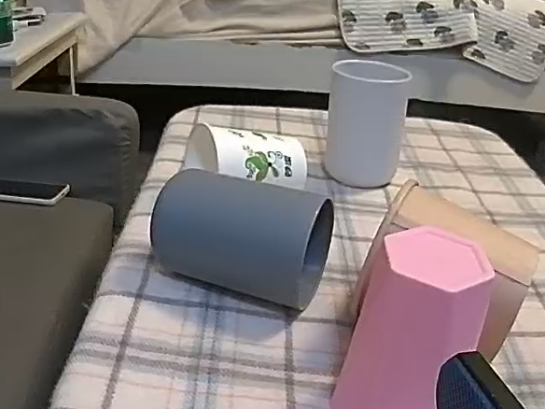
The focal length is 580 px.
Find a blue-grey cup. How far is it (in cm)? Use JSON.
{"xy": [259, 240], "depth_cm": 32.4}
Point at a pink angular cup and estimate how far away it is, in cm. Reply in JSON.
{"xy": [426, 303], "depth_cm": 21.8}
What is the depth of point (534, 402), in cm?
26.8
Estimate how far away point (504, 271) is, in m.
0.269
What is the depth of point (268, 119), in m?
0.656
